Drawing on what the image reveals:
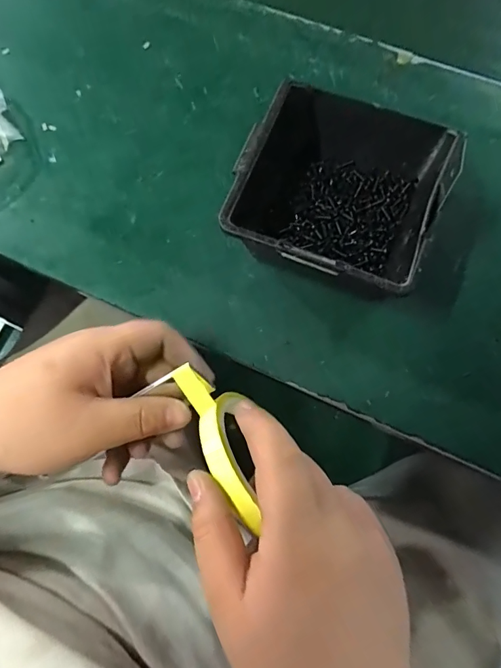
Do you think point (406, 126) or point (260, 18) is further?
point (260, 18)

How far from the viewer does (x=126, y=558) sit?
0.284 m

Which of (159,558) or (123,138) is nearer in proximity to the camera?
(159,558)

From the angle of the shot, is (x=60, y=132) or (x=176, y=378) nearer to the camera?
(x=176, y=378)

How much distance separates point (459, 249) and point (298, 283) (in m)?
0.117

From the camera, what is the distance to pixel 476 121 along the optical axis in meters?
0.333

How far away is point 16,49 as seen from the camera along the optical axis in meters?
0.375

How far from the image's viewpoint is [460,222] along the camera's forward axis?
1.039 ft

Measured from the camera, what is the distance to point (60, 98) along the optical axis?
35.7 centimetres

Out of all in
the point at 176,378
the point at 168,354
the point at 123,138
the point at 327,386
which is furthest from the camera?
the point at 123,138

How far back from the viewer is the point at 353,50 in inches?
14.11

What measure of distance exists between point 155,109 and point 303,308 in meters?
0.202

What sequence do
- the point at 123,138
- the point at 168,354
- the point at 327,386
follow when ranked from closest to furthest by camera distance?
the point at 168,354 < the point at 327,386 < the point at 123,138

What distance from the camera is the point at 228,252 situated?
316 mm

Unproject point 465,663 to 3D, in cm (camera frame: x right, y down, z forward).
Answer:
(16.3, 24.9, 33.4)

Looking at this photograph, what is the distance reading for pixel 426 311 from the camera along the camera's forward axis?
30.5 cm

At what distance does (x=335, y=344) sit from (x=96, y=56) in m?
0.308

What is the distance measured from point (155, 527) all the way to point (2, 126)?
1.070 ft

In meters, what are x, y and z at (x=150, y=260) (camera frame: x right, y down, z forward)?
(-0.072, -0.053, 0.318)

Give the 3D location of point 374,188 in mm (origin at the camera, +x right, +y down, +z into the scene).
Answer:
(88, -103, 313)

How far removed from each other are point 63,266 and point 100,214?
48 millimetres

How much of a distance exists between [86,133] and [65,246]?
3.84 inches

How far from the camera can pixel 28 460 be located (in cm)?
22.7
